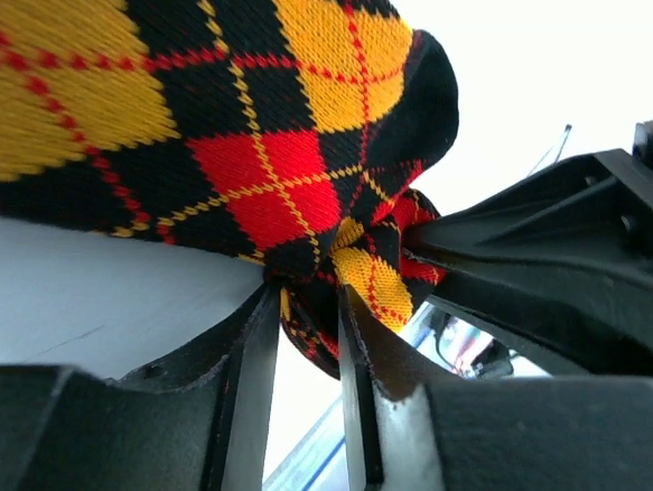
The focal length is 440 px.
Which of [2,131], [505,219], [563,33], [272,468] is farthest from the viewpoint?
[563,33]

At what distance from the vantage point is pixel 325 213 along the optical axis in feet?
0.452

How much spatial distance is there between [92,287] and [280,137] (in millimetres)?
57

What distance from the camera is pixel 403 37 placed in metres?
0.112

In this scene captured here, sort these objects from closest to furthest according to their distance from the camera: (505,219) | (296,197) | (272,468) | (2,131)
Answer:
(2,131) → (296,197) → (505,219) → (272,468)

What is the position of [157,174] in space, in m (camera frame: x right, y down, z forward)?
(-0.036, -0.015, 0.092)

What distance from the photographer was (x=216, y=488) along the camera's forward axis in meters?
0.085

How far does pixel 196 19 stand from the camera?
81 mm

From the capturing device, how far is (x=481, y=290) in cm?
17.6

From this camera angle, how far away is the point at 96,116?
0.249 feet

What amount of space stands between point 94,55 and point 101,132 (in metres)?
0.013

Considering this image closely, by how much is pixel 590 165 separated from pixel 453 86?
5.7 centimetres

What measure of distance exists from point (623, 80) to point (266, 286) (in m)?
0.595

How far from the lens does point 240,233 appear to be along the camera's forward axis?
11.8cm

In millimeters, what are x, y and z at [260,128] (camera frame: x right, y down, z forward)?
(-16, -28, 105)

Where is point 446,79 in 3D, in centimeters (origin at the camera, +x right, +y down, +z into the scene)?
(4.3, -6.0, 15.7)

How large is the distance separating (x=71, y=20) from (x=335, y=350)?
0.124m

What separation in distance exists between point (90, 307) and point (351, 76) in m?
0.085

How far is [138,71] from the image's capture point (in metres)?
0.077

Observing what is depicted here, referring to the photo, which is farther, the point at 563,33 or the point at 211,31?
the point at 563,33

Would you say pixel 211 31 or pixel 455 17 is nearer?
pixel 211 31

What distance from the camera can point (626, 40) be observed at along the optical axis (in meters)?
0.511

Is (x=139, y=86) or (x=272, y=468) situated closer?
(x=139, y=86)
